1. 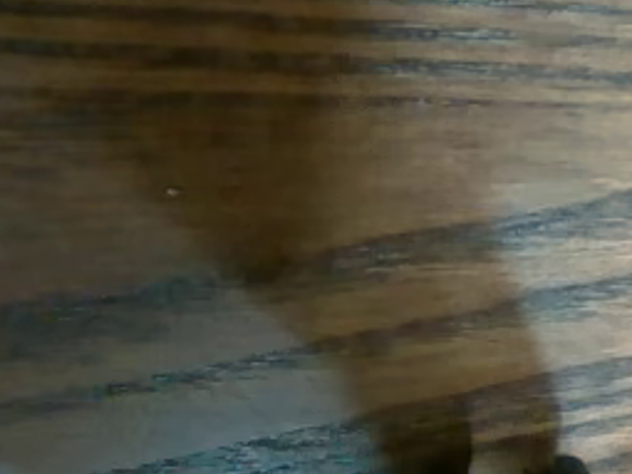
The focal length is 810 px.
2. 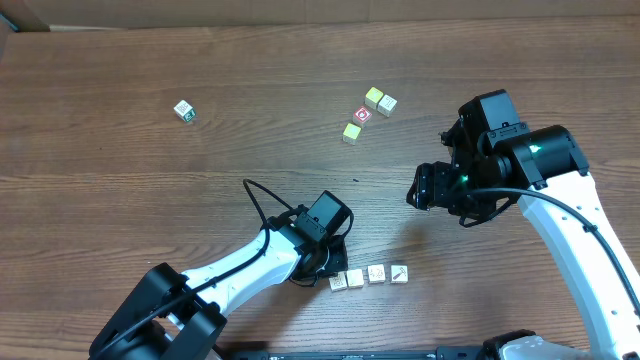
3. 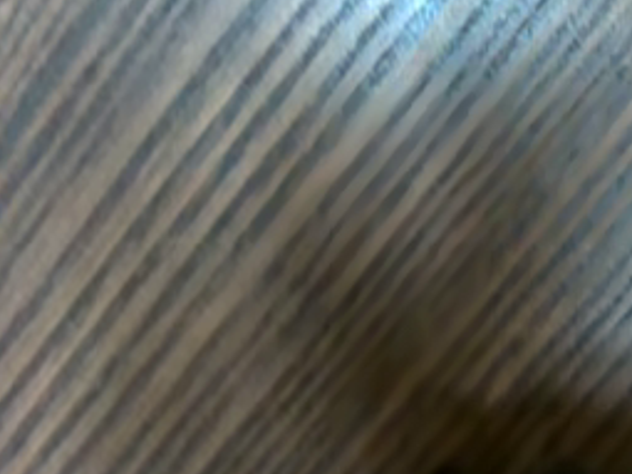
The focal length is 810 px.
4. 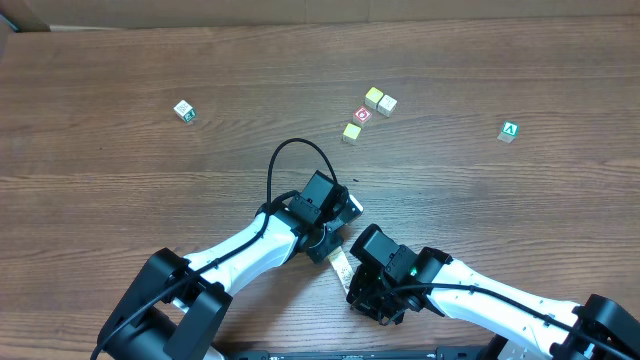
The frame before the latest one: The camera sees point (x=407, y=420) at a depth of 4 inches.
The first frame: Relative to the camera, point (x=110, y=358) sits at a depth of 3 inches.
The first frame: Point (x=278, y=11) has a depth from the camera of 3 inches.
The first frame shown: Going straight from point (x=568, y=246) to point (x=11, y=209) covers 2 inches.
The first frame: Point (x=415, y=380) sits 3 inches from the camera.
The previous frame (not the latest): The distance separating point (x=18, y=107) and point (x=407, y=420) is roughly 2 inches.
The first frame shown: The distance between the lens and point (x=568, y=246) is 3 inches.
